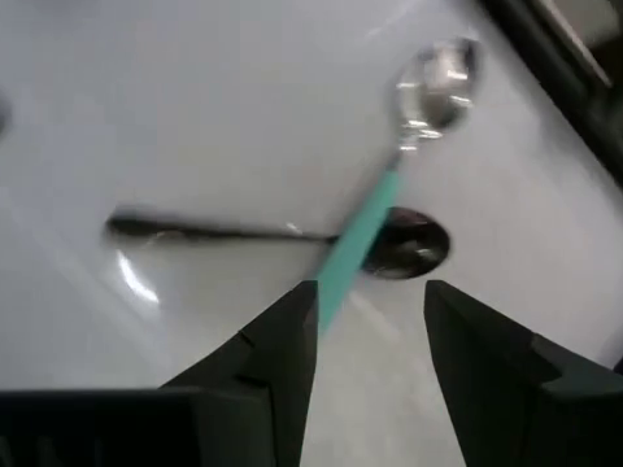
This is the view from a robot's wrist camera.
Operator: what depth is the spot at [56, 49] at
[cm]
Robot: approx. 22.0 cm
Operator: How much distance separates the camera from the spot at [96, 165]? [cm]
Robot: approx. 22.3 cm
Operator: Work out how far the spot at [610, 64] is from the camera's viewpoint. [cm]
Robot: approx. 25.0 cm
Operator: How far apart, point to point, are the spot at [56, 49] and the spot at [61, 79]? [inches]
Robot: approx. 0.6 in
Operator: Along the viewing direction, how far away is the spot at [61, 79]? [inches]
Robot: approx. 8.7 in
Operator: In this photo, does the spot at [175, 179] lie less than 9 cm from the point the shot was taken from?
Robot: no
